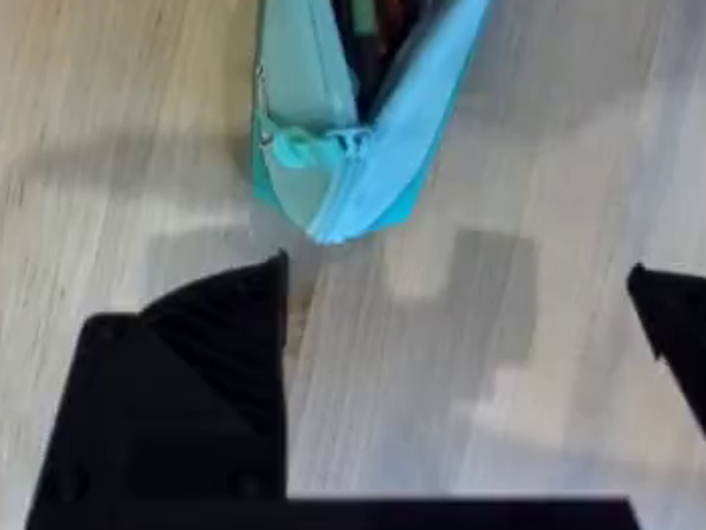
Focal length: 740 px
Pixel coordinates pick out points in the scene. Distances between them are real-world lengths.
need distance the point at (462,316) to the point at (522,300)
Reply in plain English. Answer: About 32 mm.
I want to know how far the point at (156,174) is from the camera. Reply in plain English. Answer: The point at (156,174) sits about 348 mm away.
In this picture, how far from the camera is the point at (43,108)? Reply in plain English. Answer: I'd estimate 339 mm.
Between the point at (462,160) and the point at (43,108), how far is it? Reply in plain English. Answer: ~205 mm
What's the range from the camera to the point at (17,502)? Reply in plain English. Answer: About 345 mm from the camera.
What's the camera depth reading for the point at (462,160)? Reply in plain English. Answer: 369 mm.
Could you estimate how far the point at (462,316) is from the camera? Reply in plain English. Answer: That's 373 mm.
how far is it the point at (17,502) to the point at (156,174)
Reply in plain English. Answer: I get 171 mm.
